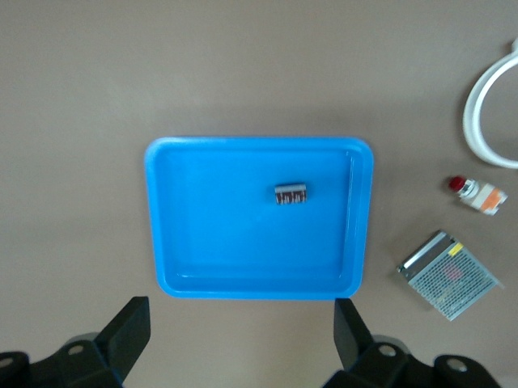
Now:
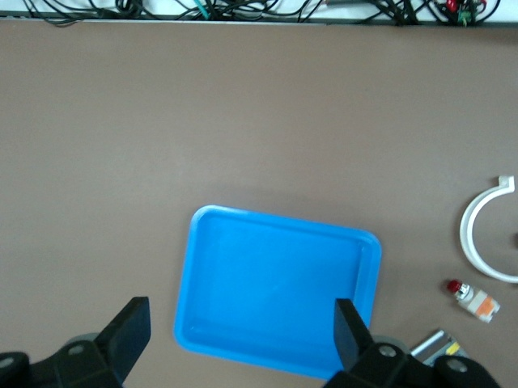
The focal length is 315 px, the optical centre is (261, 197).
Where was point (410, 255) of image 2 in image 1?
[407, 157]
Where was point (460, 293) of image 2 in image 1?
[464, 190]
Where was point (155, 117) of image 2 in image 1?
[64, 33]
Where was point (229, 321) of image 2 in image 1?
[215, 260]
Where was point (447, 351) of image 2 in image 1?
[450, 252]
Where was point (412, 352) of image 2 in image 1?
[413, 258]
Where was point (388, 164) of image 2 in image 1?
[373, 47]
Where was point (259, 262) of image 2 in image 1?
[235, 193]
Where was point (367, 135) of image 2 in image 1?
[343, 11]
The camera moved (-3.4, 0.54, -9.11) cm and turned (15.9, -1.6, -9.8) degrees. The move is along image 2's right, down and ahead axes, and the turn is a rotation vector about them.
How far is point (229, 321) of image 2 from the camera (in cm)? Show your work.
Same point in image 1: (215, 260)
Lens distortion: small
Corrected for the turn = (215, 260) rotated by (-15.9, 1.6, 9.8) degrees = (201, 349)
Disparity in x = 201 - 229 = -28 px
Pixels from centre = 201 - 261 = -60 px
Depth = (focal length × move right - pixels from centre × move ahead) / disparity = (315 × (-3.4) - (-60) × (-9.11)) / (-28) = (-1071 - 546.6) / (-28) = -1617.6 / (-28) = 57.8 cm
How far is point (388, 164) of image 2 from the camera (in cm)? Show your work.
Same point in image 1: (373, 47)
Lens distortion: small
Corrected for the turn = (373, 47) rotated by (-15.9, 1.6, 9.8) degrees = (389, 162)
Disparity in y = 162 - 164 = -2 px, too small to triangulate
Estimated depth ≈ 56.5 cm
